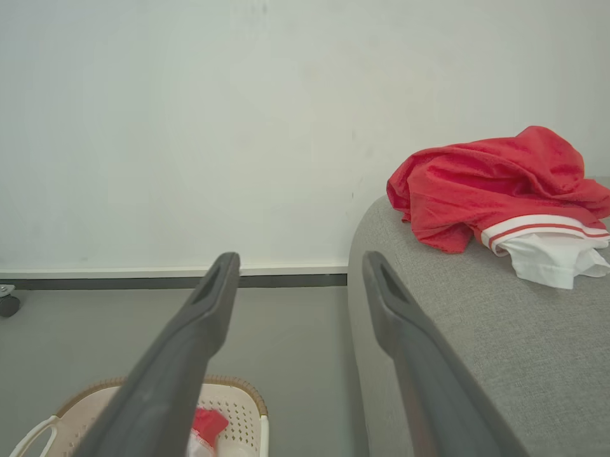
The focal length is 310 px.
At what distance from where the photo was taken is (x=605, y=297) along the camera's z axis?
0.243 metres

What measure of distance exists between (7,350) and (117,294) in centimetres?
25.4

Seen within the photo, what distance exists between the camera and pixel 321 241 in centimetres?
72.7

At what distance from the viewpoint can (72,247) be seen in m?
0.768

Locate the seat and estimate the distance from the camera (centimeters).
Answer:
(572, 356), 20.8 centimeters

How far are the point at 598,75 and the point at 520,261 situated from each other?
0.516 meters

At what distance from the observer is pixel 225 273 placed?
101 millimetres

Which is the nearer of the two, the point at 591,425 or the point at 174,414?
the point at 174,414

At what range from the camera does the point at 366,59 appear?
54.9 cm

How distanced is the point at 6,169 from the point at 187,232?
41.6 centimetres

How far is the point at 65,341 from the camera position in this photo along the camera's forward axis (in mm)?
684

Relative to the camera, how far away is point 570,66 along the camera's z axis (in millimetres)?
528

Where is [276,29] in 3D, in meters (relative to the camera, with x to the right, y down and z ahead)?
(-0.047, -0.334, 0.537)

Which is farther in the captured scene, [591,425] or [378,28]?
[378,28]

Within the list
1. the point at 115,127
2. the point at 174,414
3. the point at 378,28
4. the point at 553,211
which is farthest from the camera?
the point at 115,127

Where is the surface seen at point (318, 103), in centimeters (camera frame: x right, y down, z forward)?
(2.4, -23.1, 58.7)

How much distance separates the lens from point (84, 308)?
771 millimetres

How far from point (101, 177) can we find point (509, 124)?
83.9cm
